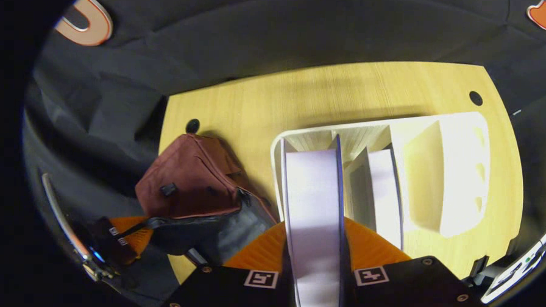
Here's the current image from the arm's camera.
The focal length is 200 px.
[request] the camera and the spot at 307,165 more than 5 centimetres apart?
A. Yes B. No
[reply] A
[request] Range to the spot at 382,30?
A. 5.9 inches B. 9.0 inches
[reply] B
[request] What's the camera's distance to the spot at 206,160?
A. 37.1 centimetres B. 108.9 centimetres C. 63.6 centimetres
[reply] A
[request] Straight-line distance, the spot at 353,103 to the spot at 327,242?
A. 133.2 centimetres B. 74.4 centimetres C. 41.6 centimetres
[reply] C
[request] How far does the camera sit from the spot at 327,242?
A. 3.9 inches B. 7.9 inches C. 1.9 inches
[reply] A
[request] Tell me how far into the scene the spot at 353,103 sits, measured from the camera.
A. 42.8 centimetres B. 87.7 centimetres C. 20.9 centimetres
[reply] A
